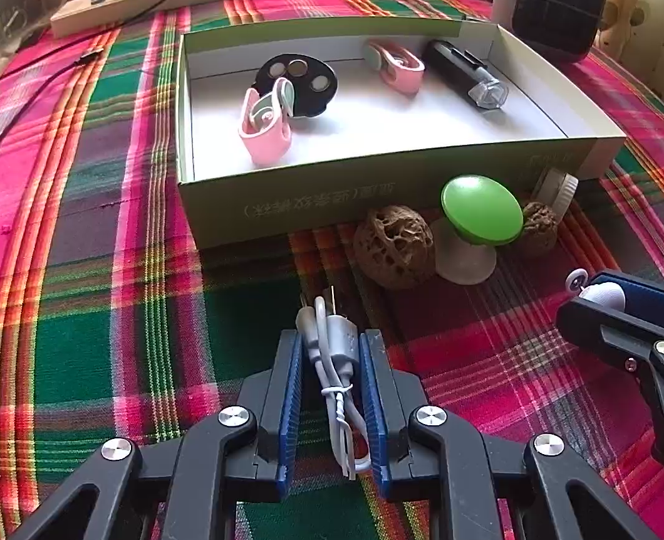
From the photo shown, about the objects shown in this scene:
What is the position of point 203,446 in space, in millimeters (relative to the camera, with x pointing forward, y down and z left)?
(70, 36, 26)

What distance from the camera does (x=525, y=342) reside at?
5.39 inches

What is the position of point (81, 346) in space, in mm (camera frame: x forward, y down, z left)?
(123, 31, 94)

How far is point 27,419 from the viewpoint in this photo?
10.3cm

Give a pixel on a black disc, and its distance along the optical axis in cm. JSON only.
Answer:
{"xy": [298, 81], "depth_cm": 19.0}

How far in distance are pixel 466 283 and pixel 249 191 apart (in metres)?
0.091

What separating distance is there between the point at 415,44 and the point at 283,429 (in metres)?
0.266

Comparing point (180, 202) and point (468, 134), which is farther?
point (468, 134)

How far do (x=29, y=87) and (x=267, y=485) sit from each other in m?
0.347

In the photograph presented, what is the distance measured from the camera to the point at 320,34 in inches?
8.64

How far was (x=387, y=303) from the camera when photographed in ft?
0.471

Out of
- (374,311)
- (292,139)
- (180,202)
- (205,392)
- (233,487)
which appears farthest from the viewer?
(292,139)

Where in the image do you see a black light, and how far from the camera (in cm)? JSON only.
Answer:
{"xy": [467, 74], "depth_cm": 21.5}

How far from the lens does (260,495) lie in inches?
2.70

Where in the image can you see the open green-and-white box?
(373, 200)

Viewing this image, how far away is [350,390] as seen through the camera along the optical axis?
0.366 ft

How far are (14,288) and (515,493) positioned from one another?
19.6cm

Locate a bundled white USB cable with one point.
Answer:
[334, 357]

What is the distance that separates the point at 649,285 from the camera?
11.7 centimetres

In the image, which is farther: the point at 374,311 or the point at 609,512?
the point at 374,311

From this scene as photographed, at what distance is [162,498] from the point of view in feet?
0.217
